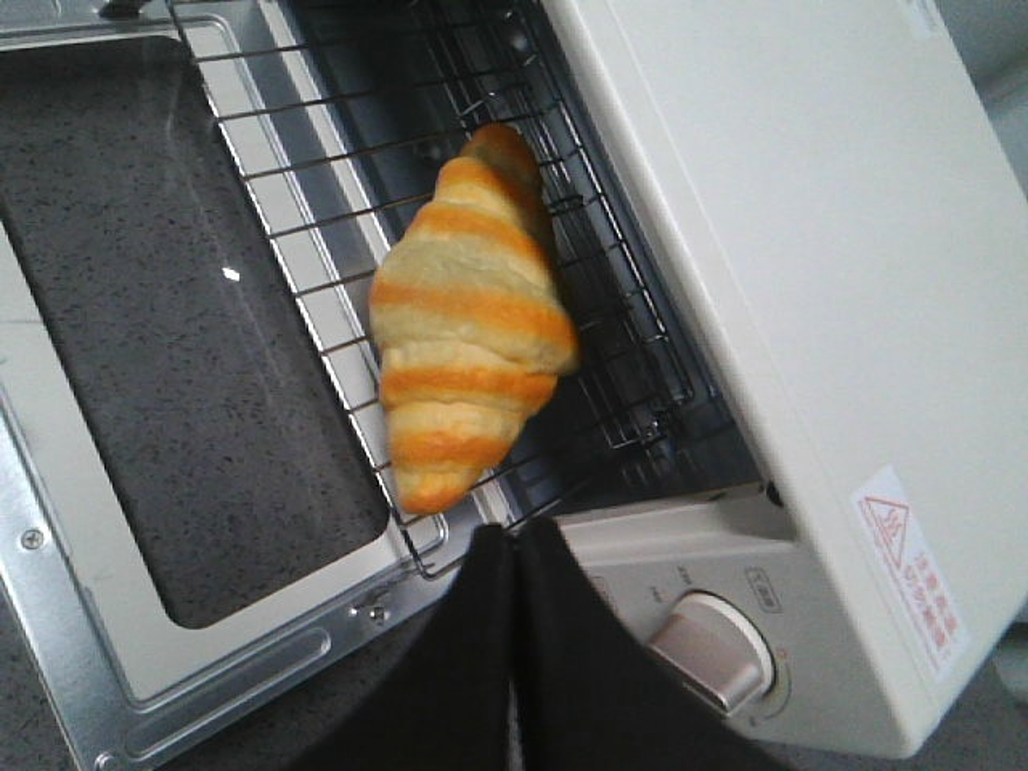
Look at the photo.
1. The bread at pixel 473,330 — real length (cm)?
~12.0 cm
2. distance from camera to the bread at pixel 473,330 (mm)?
~267 mm
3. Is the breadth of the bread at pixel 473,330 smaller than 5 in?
Yep
